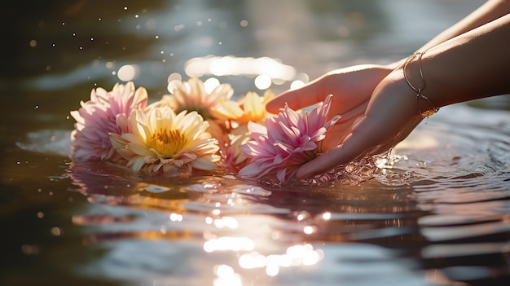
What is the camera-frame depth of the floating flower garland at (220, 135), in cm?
170.5
